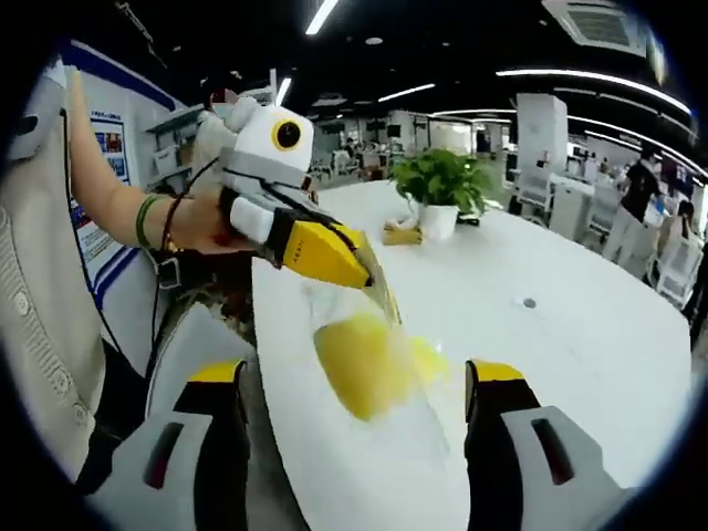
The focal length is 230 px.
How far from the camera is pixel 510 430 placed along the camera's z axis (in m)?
0.044

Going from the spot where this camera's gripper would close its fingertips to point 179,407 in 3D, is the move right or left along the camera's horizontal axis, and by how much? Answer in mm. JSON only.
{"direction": "left", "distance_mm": 77}

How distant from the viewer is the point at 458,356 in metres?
0.378

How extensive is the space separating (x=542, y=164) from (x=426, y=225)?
198.68 inches

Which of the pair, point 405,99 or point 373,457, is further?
point 405,99

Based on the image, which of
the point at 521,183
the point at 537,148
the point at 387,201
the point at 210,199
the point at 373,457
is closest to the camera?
the point at 210,199

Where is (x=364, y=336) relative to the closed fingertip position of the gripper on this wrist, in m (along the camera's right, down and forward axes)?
(-0.006, -0.012, 0.002)

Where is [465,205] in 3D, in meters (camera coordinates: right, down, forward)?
(0.361, -0.188, 0.696)

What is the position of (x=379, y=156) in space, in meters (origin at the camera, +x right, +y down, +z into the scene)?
(0.651, -2.819, 5.778)

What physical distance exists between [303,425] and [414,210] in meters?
0.752

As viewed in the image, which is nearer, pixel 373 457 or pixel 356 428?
pixel 373 457

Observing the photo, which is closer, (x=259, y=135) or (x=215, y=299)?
(x=259, y=135)

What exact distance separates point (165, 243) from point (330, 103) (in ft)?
20.520

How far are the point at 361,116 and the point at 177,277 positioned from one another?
5678mm

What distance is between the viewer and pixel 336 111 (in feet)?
16.941

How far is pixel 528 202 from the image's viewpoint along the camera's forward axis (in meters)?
2.557

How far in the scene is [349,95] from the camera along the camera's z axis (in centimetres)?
471.8

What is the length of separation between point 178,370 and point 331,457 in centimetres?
25.4

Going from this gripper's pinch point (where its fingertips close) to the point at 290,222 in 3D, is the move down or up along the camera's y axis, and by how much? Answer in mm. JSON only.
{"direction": "up", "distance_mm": 77}

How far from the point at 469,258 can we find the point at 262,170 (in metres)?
0.679

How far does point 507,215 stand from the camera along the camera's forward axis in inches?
39.45

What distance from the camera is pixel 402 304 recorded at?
0.533 meters

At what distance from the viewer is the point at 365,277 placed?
117 millimetres

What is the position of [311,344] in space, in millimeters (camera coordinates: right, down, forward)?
(-91, 170, 454)

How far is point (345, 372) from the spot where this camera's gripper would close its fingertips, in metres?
0.021

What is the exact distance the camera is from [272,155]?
0.540ft

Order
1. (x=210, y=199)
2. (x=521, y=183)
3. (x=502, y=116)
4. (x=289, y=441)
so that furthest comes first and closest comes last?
(x=502, y=116), (x=521, y=183), (x=289, y=441), (x=210, y=199)
